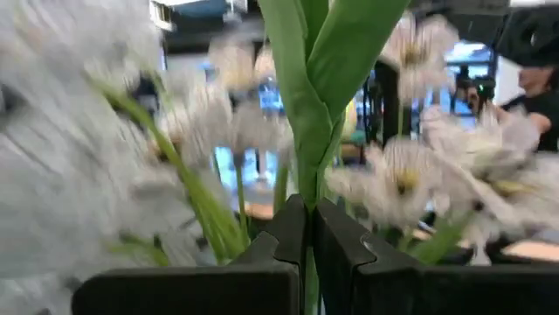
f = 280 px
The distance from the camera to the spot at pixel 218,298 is 3.6 centimeters.
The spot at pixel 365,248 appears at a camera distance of 6.5 centimeters.
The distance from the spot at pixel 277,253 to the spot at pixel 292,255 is 0.4 centimeters.
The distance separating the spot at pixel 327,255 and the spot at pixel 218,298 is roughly 4.7 centimeters.
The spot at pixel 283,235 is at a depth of 7.2 centimeters.
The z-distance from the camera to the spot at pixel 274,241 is 6.9 centimeters.
